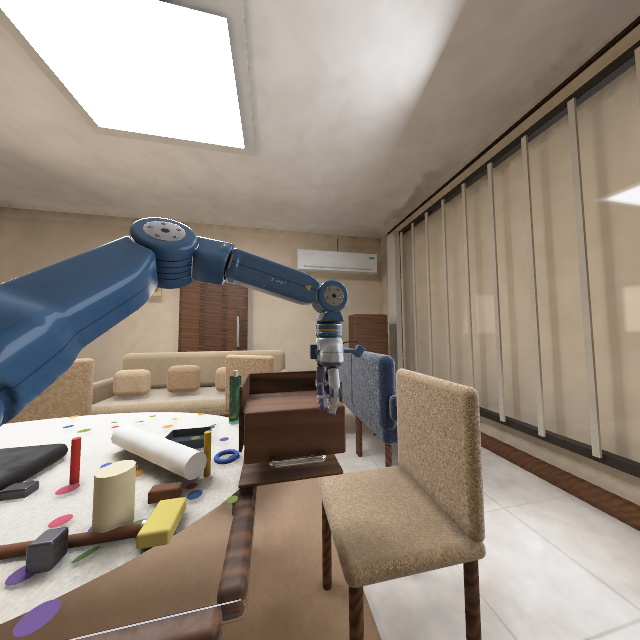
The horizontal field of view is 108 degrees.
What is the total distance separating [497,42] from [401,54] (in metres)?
0.62

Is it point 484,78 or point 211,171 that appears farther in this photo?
point 211,171

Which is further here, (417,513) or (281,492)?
(281,492)

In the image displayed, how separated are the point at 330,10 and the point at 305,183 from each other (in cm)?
163.4

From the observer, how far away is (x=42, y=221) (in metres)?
3.60

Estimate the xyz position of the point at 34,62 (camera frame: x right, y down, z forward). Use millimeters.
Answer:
(-1974, -1781, 1607)

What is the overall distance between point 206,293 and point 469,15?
12.867 ft

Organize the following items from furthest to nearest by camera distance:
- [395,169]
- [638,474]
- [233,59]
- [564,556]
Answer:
[395,169]
[233,59]
[638,474]
[564,556]

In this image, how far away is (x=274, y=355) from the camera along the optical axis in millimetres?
3372

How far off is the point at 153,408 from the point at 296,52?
329.4 cm

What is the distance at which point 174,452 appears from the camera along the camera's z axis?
67.5 centimetres

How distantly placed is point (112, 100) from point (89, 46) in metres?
0.38

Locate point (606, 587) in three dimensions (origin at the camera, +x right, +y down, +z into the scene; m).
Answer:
(1.304, 1.218, 1.058)

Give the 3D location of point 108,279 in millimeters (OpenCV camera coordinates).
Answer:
(-267, -51, 294)

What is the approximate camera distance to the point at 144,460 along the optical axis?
2.566 ft

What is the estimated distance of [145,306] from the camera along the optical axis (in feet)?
12.54

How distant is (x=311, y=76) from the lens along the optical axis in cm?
175.4

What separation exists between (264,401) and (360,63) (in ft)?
7.72

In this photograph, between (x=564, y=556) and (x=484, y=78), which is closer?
(x=564, y=556)

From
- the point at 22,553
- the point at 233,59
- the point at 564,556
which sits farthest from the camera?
the point at 233,59

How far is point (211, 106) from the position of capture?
6.225ft

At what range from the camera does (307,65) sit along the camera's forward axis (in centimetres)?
168.2

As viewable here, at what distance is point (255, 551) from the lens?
1.23 meters
